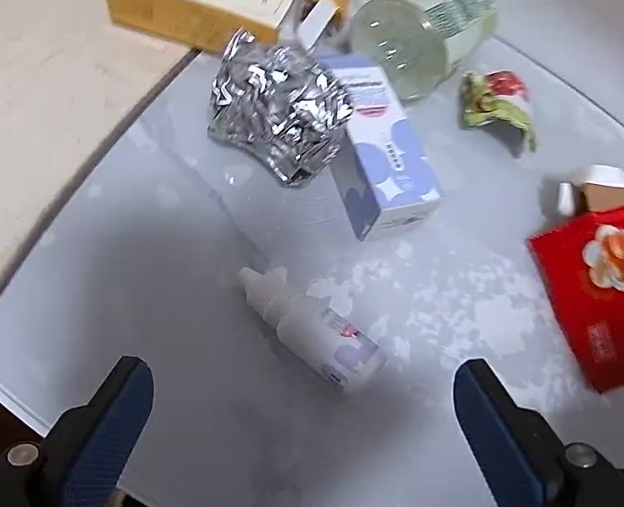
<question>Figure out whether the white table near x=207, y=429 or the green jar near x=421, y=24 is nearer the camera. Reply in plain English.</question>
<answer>Between the green jar near x=421, y=24 and the white table near x=207, y=429, the one that comes first in depth is the white table.</answer>
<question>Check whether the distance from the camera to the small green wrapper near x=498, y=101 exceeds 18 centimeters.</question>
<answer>Yes.</answer>
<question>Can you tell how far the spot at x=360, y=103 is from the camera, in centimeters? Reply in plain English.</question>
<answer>The z-distance from the camera to the spot at x=360, y=103 is 21.7 centimeters.</answer>
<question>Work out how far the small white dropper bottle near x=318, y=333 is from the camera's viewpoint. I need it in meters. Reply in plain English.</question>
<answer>The estimated depth of the small white dropper bottle near x=318, y=333 from the camera is 0.182 meters.</answer>
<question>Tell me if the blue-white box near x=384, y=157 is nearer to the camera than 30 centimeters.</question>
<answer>Yes.</answer>
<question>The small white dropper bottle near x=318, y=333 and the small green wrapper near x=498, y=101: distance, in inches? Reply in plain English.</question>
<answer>In the real scene, the small white dropper bottle near x=318, y=333 and the small green wrapper near x=498, y=101 are separated by 7.2 inches, point to point.</answer>
